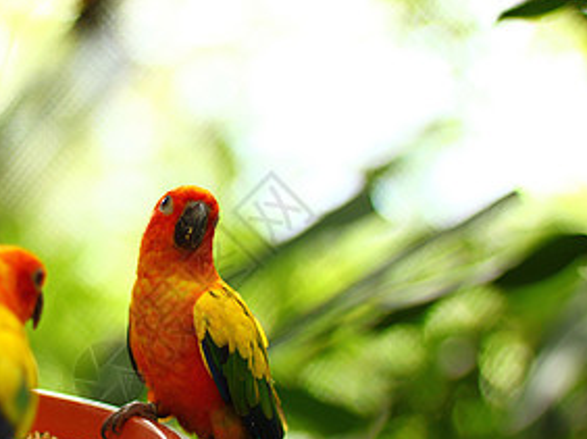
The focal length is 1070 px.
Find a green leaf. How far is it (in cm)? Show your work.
Location: (379, 275)
Opposite edges: (271, 340), (515, 192)
Apparent size = sqrt((515 - 271)^2 + (340 - 192)^2) = 285 px
Physical size ≈ 24.3 cm
Distance = focal length * physical size / apparent size = 1070 * 24.3 / 285 = 91.2 cm
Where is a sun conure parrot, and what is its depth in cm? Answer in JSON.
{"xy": [202, 346], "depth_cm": 71.3}
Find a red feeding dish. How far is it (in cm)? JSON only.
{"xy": [55, 419], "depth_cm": 74.2}
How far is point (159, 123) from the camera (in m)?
1.23
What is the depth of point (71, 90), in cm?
114.9
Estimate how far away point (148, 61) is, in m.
1.19
